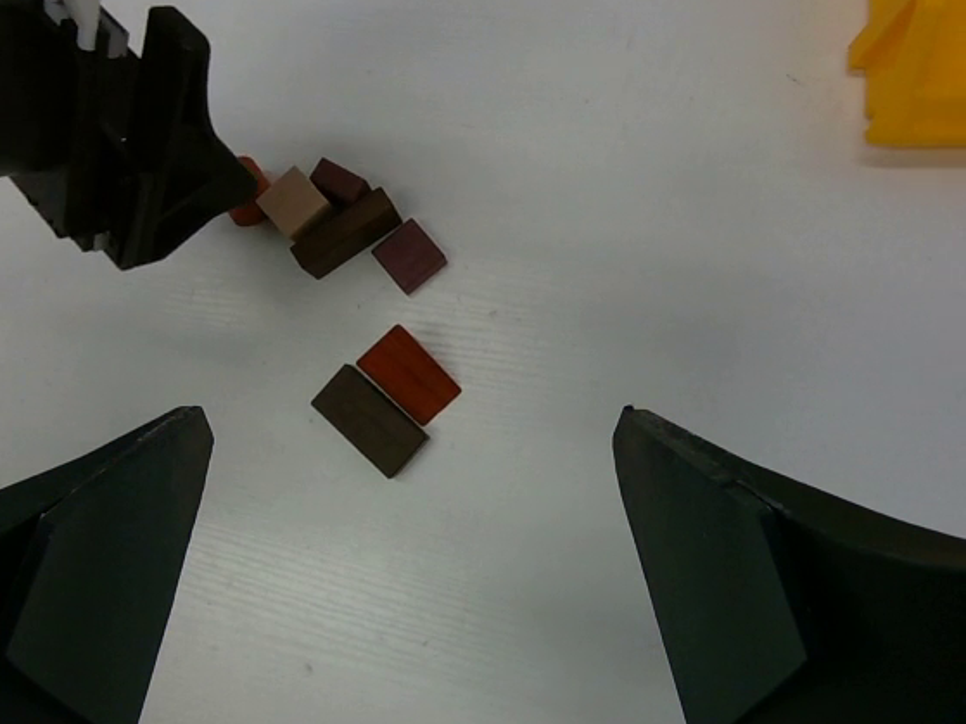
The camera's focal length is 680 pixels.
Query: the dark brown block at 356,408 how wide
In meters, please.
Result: Probably around 0.030 m.
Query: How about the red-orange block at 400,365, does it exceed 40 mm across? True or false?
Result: False
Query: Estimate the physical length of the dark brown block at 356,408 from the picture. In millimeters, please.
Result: That's around 58 mm.
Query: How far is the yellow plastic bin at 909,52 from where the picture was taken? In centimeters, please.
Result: Around 30.1 cm.
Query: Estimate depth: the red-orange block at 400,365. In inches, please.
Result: Roughly 13.7 in from the viewpoint.
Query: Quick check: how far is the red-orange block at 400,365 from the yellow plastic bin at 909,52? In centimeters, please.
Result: Close to 27.3 cm.
